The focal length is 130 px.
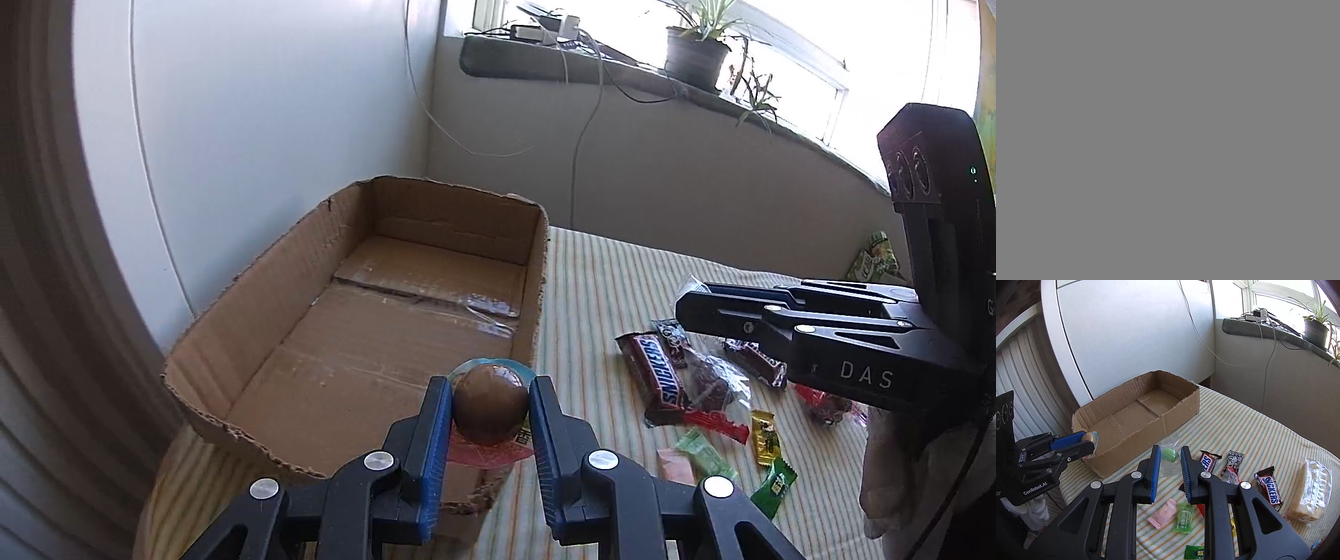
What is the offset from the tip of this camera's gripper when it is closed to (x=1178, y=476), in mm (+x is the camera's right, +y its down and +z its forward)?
(14, 59, 65)

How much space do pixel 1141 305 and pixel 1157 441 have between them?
0.37m

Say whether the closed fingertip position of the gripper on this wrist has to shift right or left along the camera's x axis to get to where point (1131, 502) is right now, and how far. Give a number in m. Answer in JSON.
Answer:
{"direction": "left", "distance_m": 0.020}

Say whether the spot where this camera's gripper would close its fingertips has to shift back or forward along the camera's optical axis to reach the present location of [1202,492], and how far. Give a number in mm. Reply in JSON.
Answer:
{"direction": "back", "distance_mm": 63}

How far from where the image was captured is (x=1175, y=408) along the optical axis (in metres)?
0.22

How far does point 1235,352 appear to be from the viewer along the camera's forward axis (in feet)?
1.71

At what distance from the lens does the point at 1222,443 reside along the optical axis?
0.23 meters

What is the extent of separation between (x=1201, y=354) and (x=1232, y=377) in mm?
205

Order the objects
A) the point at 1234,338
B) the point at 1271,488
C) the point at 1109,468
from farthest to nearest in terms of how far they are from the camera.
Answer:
1. the point at 1234,338
2. the point at 1109,468
3. the point at 1271,488

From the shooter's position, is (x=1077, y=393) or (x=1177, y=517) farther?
(x=1077, y=393)

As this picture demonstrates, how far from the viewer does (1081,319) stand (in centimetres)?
19.4

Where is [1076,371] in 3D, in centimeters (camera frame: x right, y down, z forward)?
(-22.1, -10.7, 24.7)

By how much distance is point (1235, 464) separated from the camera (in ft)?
0.59

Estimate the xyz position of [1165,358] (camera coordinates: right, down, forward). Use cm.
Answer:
(-1.1, -20.0, 43.3)

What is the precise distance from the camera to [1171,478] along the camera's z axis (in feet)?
0.63

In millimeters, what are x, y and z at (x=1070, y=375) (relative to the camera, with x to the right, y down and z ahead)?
(-232, -97, 237)

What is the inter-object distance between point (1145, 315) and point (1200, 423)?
33.7 cm

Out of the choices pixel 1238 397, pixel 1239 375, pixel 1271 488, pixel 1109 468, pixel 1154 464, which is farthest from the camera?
pixel 1238 397

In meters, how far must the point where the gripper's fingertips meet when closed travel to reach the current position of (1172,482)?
0.09

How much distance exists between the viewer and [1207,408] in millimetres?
299

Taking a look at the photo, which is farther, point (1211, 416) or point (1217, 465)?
point (1211, 416)

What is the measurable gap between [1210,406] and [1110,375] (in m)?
0.27

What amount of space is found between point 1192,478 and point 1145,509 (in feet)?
0.45

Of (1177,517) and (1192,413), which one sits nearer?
(1177,517)

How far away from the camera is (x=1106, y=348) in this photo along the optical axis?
0.924ft

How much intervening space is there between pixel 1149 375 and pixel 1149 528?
34.9 cm

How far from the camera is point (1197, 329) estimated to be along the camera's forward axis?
46.1 cm
